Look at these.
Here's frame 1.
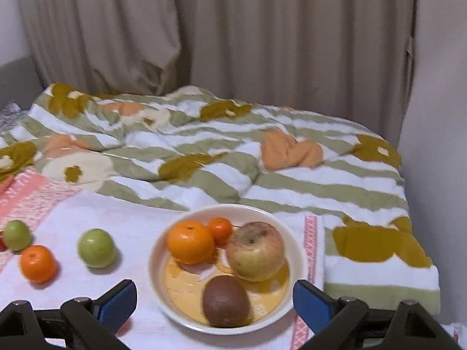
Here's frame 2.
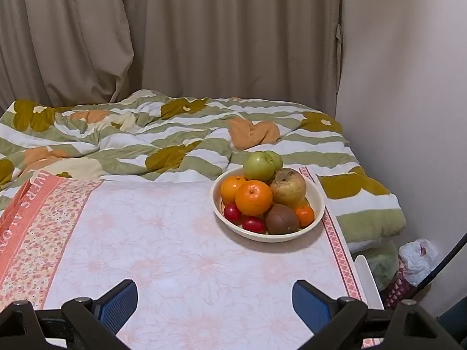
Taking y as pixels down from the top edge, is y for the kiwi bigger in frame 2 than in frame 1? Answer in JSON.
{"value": "no"}
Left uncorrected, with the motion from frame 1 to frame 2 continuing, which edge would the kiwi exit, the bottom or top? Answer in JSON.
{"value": "top"}
